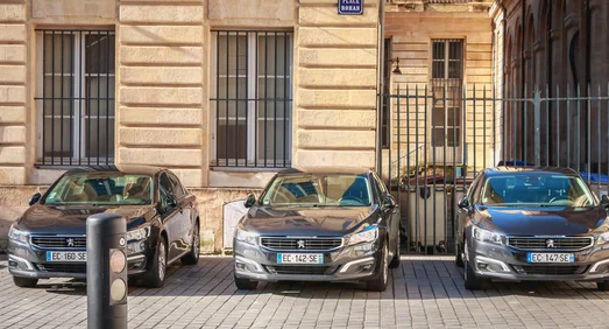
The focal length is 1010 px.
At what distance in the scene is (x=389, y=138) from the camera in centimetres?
1682

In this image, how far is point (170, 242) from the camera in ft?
41.2

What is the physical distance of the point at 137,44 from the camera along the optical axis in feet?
52.5

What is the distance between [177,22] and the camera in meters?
16.0

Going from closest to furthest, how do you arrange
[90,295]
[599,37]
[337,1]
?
[90,295] < [337,1] < [599,37]

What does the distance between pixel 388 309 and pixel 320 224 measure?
1.37m

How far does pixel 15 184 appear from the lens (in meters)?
16.2

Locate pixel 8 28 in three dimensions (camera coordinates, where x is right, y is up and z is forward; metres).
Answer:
(-4.72, 2.16, 16.14)

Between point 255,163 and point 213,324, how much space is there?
24.2 ft

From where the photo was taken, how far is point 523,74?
132 ft

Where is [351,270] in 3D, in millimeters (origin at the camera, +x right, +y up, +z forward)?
(508, -1150, 11029)

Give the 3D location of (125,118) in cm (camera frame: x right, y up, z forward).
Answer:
(-285, 73, 1607)

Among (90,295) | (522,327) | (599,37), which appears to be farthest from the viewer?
(599,37)

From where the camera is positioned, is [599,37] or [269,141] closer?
[269,141]

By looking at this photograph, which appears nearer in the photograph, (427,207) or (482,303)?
(482,303)

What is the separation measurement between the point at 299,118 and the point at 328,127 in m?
0.48

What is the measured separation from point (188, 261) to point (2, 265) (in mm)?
2598

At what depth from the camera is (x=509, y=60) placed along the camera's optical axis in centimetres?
4323

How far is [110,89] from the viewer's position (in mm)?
16714

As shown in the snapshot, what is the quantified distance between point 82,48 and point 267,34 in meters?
3.07

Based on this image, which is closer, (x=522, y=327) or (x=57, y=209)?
(x=522, y=327)

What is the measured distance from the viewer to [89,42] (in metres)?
16.7

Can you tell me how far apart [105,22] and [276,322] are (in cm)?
817
